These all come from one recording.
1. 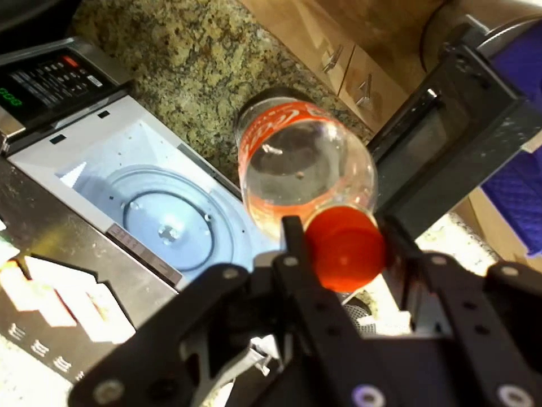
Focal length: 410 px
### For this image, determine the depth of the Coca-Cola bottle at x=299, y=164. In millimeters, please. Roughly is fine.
212 millimetres

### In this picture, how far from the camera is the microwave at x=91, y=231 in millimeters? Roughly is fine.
448 millimetres

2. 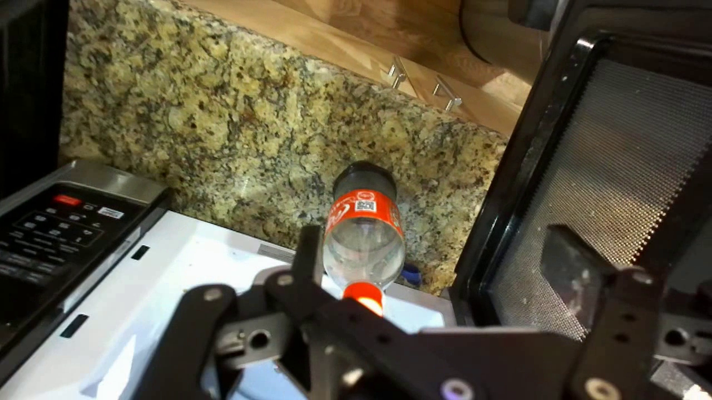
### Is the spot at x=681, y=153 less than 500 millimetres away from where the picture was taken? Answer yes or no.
yes

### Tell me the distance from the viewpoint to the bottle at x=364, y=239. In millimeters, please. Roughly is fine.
339 millimetres

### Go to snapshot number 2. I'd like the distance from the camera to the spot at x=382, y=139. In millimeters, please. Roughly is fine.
459 millimetres

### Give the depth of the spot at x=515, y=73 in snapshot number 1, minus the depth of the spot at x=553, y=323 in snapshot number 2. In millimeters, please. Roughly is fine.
302 millimetres

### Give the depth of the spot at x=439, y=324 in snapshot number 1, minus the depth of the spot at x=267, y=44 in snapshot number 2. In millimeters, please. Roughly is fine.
-312 millimetres

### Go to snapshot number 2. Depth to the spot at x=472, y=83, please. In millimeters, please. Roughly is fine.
1229 millimetres

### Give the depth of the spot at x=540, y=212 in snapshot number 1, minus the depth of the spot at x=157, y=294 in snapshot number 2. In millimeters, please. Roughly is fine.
75 millimetres

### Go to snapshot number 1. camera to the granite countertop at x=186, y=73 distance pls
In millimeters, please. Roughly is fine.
657 millimetres

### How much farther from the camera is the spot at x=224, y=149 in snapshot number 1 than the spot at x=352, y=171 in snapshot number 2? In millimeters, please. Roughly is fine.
266 millimetres

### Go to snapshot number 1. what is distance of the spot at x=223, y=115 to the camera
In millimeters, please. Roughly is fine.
675 millimetres

